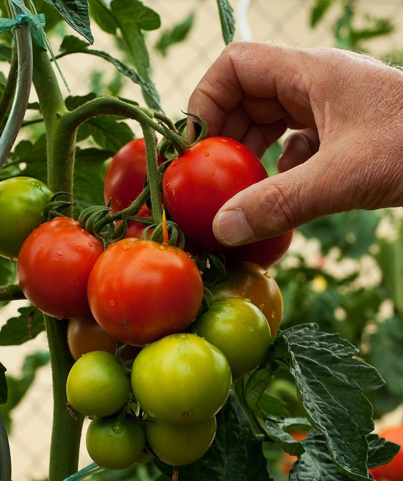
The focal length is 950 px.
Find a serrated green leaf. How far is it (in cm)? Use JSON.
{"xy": [334, 393], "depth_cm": 51.4}
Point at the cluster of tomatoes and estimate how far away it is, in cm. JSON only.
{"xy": [156, 306], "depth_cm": 47.0}
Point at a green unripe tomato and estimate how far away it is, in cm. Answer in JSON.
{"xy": [181, 380], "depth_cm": 45.0}
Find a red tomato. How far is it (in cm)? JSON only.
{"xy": [144, 290], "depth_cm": 47.1}
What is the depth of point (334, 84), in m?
0.584
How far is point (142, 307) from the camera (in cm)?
47.0
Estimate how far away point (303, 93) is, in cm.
60.9
